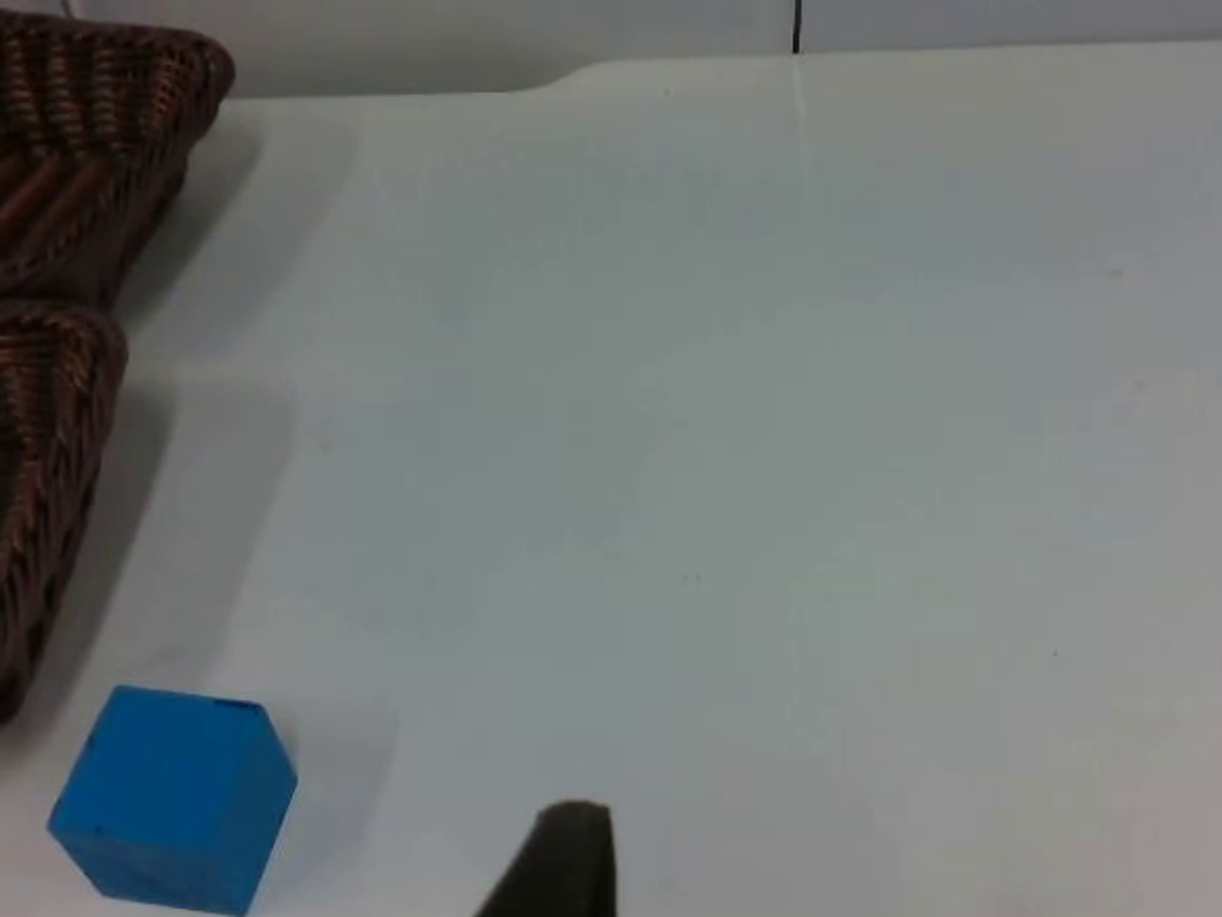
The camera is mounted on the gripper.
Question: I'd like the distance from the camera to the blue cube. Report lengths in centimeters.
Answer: Approximately 38.2 cm.

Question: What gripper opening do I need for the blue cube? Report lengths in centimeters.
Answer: Approximately 6.6 cm.

